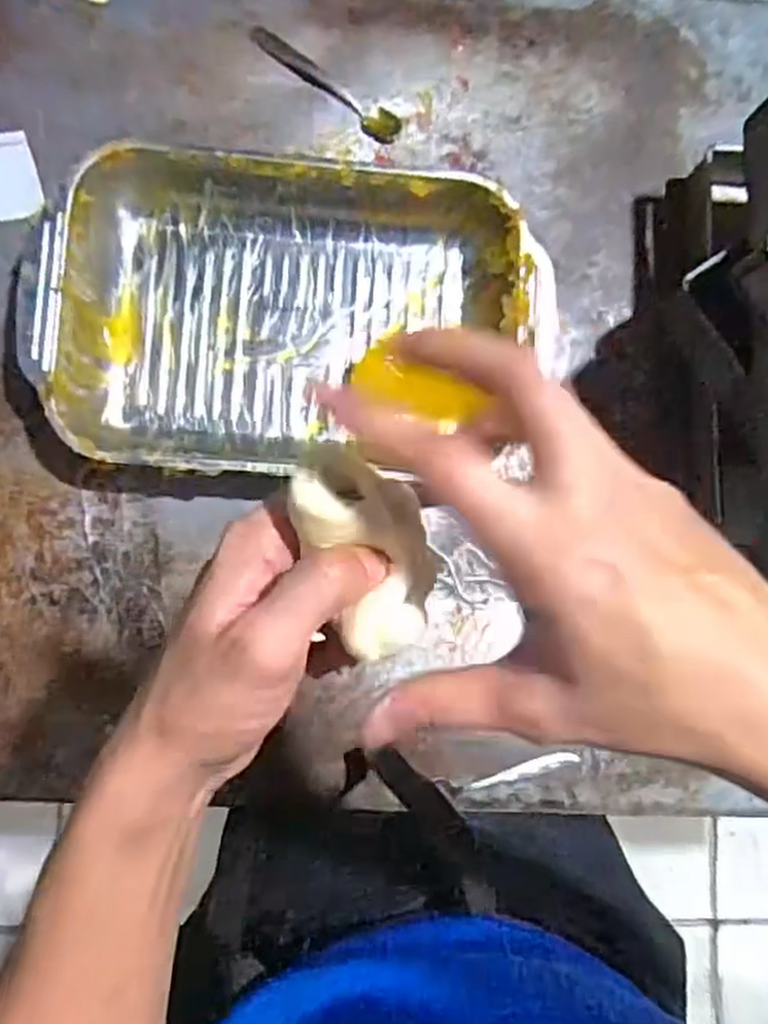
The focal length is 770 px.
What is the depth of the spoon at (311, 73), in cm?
74.5
